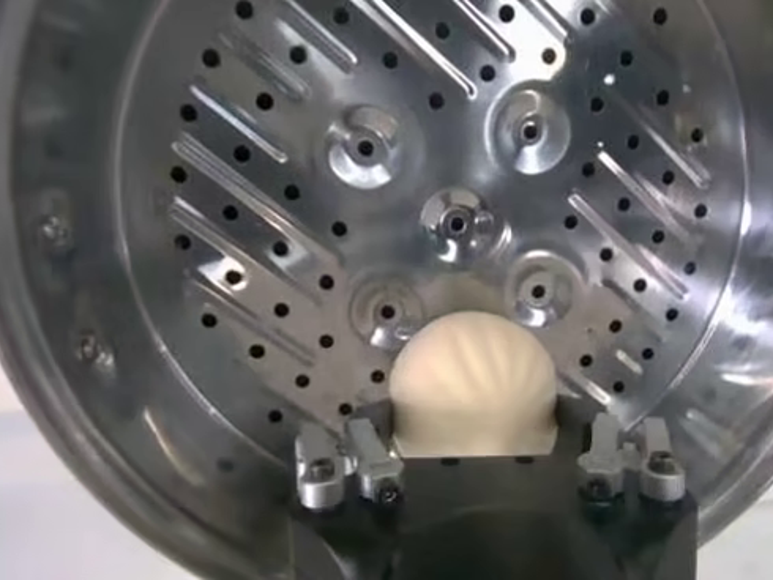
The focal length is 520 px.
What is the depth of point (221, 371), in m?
0.237
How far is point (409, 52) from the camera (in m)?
0.213
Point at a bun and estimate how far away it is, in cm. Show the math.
Position in the image: (472, 383)
Opposite edges: (388, 384), (557, 384)
Size in the image = 557 - 388 = 169 px
True size ≈ 7.6 cm
Distance from the camera = focal length × true size / size in the image = 520 × 7.6 / 169 = 23.4 cm
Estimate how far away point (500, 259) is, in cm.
24.3
